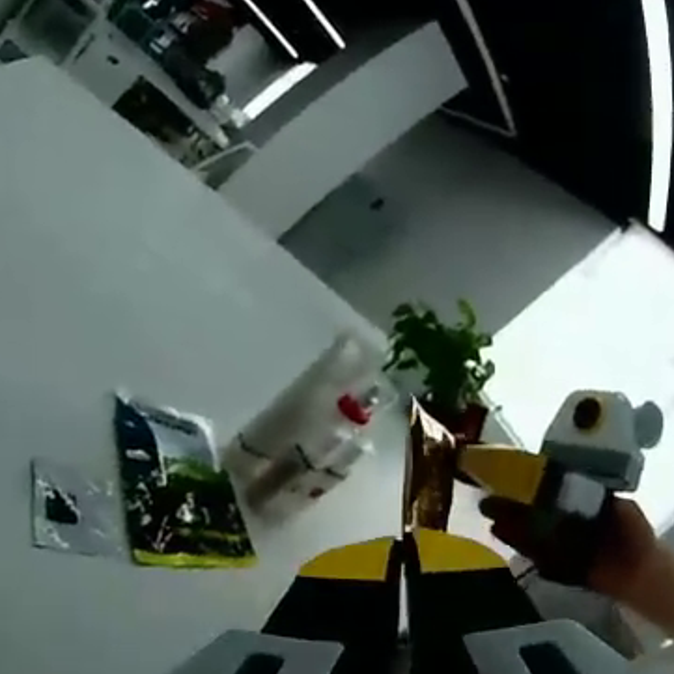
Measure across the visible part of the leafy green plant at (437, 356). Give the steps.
Real size ≈ 28.2 cm
Edges: (388, 359), (482, 355)
Size in pixels = sqrt((482 - 388)^2 + (359 - 355)^2) = 94 px
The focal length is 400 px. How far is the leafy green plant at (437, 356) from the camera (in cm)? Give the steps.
Distance = focal length * real size / size in pixels = 400 * 28.2 / 94 = 120.0 cm
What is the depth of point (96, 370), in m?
0.28
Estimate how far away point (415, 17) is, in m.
2.38
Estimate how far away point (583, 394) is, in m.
0.27
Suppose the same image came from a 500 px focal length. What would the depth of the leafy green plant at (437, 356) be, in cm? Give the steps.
Distance = focal length * real size / size in pixels = 500 * 28.2 / 94 = 150.0 cm
